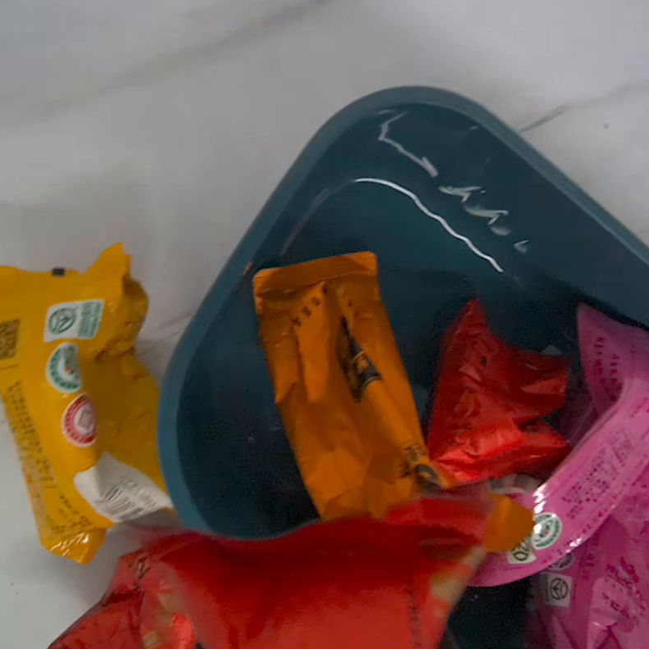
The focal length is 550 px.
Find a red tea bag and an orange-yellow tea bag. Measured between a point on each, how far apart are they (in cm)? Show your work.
Red tea bag: at (498, 385), depth ≈ 21.5 cm
Orange-yellow tea bag: at (340, 381), depth ≈ 18.5 cm
Gap in the image plane ≈ 6.4 cm
Depth gap = 21.5 - 18.5 = 3.0 cm
Straight-line distance = sqrt(gap in the image plane^2 + depth gap^2) = sqrt(6.4^2 + 3.0^2) = 7.1 cm
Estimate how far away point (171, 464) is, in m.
0.163
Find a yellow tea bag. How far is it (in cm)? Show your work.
Pixel: (56, 324)
Edge pixels: (43, 272), (127, 519)
Size in pixels = sqrt((127 - 43)^2 + (519 - 272)^2) = 261 px
Actual size ≈ 8.0 cm
Distance from the camera = focal length * actual size / size in pixels = 550 * 8.0 / 261 = 16.9 cm
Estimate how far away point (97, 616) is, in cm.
19.6
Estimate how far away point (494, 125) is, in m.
0.180
